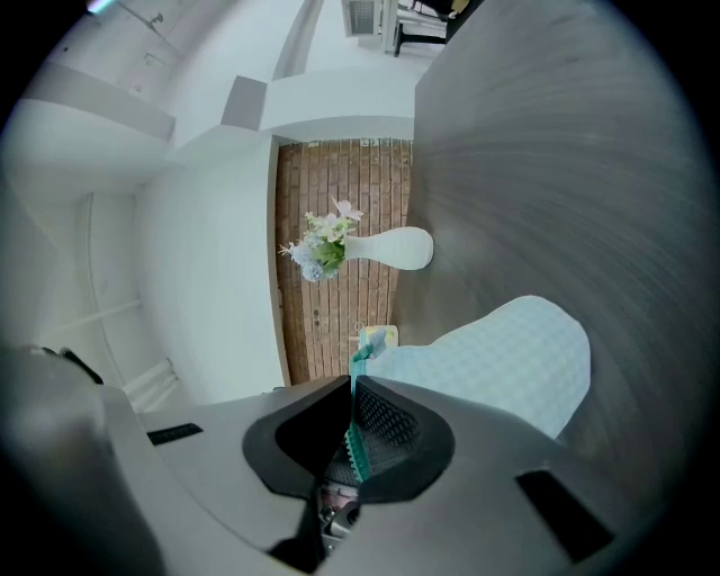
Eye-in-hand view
d(the surface at (304, 205), the surface at (450, 172)) = 867 millimeters
d(the surface at (377, 323), the surface at (317, 278)) = 755 millimeters
d(the surface at (321, 208), the surface at (347, 308)) = 611 millimeters
distance camera to the surface at (304, 302) = 1033 millimeters
distance camera to the surface at (317, 278) = 340 millimeters
camera-nearest of the surface at (321, 208) and the surface at (450, 172) = The surface at (450, 172)
the surface at (377, 323) z distance from camera = 1034 millimeters
